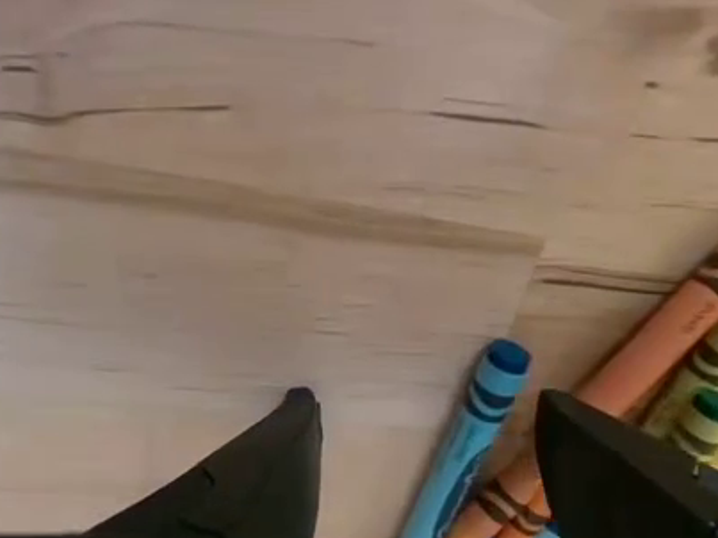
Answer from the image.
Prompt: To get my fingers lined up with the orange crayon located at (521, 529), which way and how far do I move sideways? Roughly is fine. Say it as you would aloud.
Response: Two centimetres right

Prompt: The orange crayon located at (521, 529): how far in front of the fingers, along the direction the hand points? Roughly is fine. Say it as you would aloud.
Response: One centimetre

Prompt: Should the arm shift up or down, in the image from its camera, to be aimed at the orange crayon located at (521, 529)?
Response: Down

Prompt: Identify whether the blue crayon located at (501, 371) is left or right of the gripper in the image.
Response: Right

